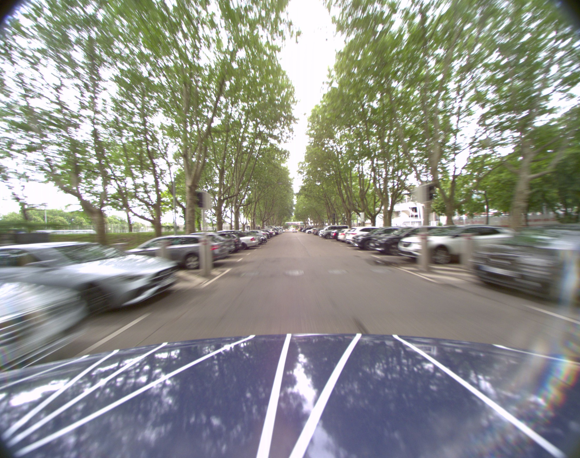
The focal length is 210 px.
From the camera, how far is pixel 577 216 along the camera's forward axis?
2782 centimetres

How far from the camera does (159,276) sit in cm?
460

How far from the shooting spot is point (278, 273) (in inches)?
310

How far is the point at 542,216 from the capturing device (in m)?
33.4

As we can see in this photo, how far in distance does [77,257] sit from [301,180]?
42588 mm

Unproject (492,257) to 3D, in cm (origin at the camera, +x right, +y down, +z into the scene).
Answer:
(472, 67, 482)

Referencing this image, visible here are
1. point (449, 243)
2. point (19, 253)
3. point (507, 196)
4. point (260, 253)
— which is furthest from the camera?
point (507, 196)

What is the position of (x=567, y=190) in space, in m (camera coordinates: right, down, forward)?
(38.59, -5.39, 28.82)

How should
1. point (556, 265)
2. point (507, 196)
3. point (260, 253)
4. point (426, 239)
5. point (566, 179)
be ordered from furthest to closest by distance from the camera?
1. point (507, 196)
2. point (566, 179)
3. point (260, 253)
4. point (426, 239)
5. point (556, 265)

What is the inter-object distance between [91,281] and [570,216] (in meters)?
48.3

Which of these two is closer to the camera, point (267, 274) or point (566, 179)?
point (267, 274)

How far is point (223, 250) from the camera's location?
9.24 meters

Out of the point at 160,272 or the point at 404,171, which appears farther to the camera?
the point at 404,171

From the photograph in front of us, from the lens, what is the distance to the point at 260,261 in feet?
34.2

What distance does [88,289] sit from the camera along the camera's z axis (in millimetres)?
4070

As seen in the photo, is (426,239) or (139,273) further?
(426,239)

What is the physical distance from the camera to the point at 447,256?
318 inches

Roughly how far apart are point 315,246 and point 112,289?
11.4 m

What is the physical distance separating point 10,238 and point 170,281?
14.0 metres

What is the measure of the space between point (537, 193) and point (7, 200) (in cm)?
6861

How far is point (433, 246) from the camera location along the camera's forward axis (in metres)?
7.86

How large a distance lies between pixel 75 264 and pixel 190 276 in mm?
3151

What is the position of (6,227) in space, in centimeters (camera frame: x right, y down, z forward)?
(-1594, -6, 1165)
